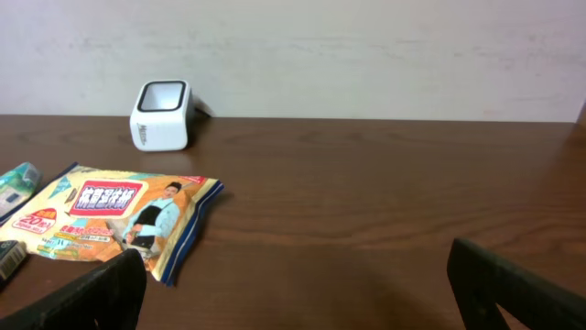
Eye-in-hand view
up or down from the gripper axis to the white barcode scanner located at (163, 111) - Down.
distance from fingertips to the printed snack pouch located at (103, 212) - 0.291 m.
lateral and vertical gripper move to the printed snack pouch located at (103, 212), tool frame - 0.197 m left; 0.103 m down.
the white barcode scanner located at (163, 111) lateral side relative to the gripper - Left.
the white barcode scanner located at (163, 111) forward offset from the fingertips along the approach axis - 0.393 m.
